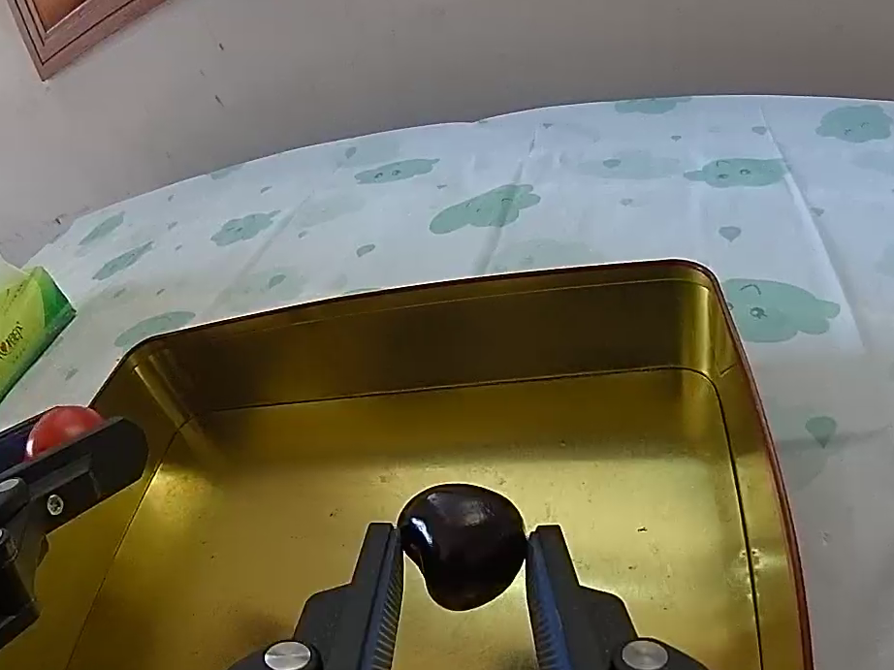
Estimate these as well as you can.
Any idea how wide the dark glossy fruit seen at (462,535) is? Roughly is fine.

Around 1 in.

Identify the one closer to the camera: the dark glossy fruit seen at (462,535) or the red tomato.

The dark glossy fruit.

